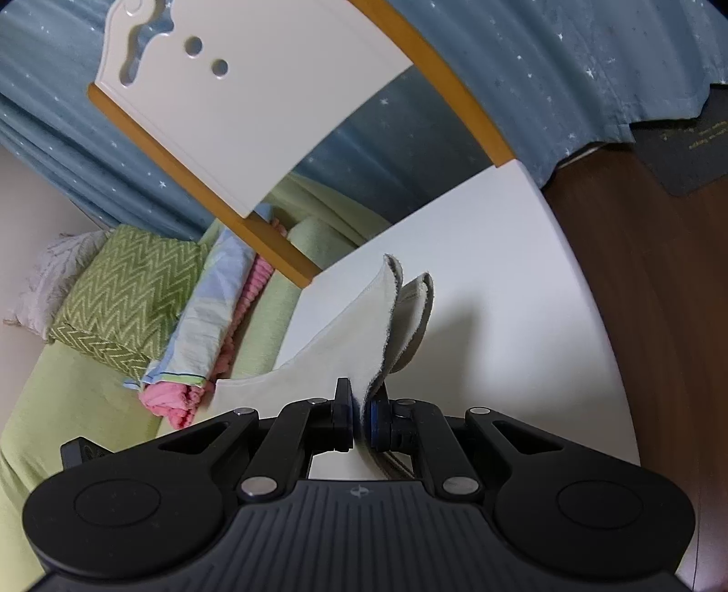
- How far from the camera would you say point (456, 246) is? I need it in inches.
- 11.8 inches
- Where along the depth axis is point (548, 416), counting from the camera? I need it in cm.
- 15.7 centimetres
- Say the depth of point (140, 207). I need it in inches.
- 38.4 inches
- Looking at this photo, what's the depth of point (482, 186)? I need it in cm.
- 32.1 centimetres
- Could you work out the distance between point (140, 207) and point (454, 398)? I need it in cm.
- 119.8 centimetres
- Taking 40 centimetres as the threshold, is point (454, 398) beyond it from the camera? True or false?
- False
